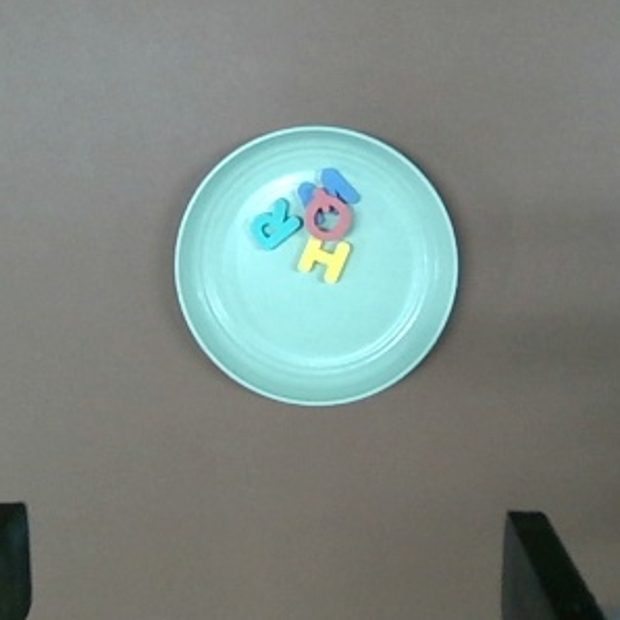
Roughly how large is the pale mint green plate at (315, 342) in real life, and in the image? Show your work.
Physical span ≈ 19.9 cm
Edge pixels: (175, 266), (456, 266)
Span in the image = 456 - 175 = 281 px
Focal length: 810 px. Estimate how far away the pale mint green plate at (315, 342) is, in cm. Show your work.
Depth = focal length * physical span / span in the image = 810 * 19.9 / 281 = 57.4 cm
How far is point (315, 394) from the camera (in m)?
0.59
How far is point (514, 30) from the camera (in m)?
0.57
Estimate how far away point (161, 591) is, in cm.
63.3
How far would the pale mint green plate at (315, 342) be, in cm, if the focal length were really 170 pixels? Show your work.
Depth = focal length * physical span / span in the image = 170 * 19.9 / 281 = 12.0 cm
